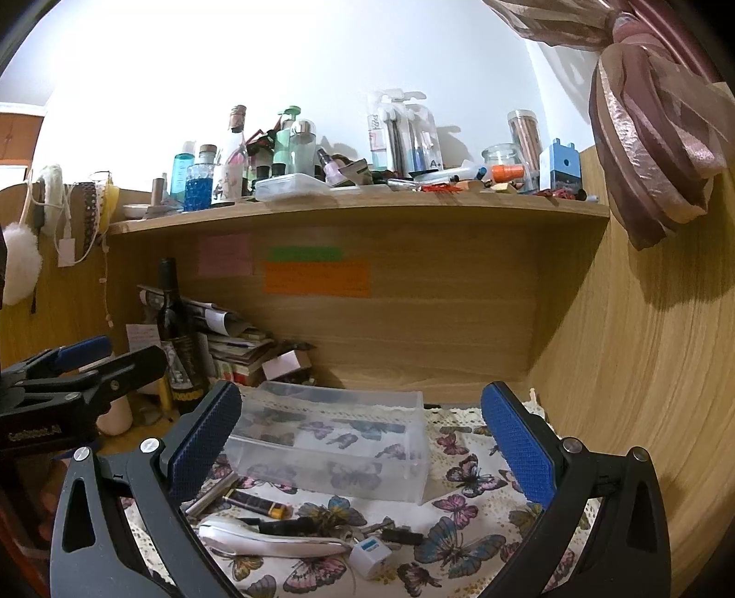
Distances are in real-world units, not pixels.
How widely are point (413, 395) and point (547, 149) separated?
414mm

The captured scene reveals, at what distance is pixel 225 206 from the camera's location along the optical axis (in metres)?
0.302

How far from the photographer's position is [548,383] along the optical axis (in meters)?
0.384

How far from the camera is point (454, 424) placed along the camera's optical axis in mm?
434

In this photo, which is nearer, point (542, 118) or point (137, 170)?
point (542, 118)

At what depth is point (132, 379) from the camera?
3.90 inches

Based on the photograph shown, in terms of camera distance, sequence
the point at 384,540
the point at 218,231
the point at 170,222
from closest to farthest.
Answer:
the point at 384,540, the point at 170,222, the point at 218,231

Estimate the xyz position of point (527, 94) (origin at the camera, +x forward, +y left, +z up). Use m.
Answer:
(0.408, -0.333, 0.426)

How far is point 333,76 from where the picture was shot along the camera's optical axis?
0.462 meters

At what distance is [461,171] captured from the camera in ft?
0.949

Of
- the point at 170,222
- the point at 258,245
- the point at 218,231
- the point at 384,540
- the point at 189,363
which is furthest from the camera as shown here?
the point at 258,245

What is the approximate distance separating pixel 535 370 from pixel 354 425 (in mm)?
338

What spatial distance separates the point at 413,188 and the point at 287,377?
15.37 inches

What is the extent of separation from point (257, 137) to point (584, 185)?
52.7 cm

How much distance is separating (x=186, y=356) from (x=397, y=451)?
36.5 centimetres

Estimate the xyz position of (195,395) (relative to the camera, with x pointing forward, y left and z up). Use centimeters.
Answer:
(40.6, 29.4, -16.5)

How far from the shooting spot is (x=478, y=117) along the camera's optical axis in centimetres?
44.1

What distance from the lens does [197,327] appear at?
1.414ft

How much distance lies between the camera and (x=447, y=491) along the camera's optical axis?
28.8 cm

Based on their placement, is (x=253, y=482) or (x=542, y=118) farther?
(x=542, y=118)

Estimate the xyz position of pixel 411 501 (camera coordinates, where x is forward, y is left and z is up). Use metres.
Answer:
(0.274, -0.054, -0.240)

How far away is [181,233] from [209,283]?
0.132m

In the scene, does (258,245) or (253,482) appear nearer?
(253,482)
